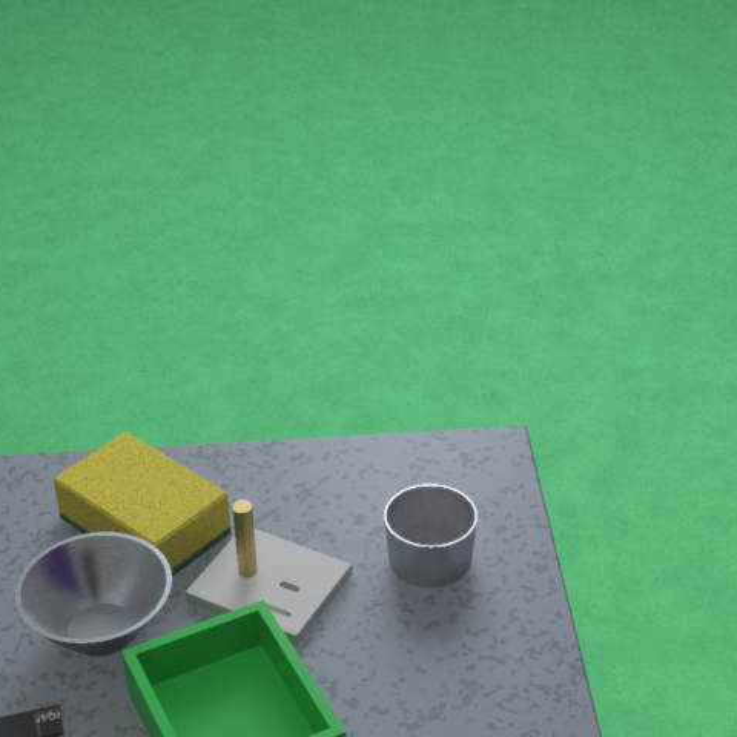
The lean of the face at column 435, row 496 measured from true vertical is 3 deg.
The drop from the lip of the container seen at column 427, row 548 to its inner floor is 3.5 centimeters.
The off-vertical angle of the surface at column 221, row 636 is 0 deg.
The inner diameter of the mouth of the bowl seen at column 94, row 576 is 9.5 centimeters.
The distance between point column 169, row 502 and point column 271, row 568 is 8.6 centimeters.
